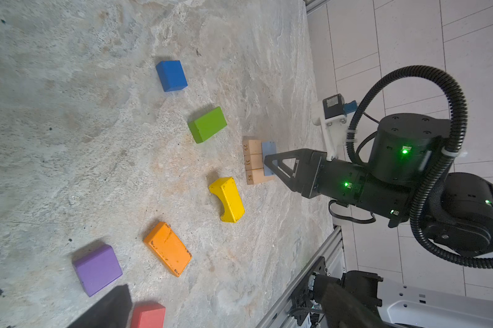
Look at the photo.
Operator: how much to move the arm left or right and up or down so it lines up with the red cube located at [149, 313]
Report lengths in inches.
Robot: 3.1 in to the left; 5.1 in down.
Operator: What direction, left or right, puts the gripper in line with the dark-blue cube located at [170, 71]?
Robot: Left.
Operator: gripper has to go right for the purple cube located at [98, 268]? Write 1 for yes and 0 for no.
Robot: 0
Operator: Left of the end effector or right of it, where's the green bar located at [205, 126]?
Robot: Left.
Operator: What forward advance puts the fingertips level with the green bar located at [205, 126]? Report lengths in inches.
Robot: 9.0 in.
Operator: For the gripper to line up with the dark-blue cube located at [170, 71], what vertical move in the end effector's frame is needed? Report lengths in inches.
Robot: 3.2 in up.
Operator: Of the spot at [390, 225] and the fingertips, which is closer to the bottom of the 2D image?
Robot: The fingertips.
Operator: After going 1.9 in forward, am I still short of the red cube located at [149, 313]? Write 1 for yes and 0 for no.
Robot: 1
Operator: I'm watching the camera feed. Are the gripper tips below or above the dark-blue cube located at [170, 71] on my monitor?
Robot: Below.
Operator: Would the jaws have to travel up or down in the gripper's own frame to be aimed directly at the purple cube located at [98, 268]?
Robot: Down.
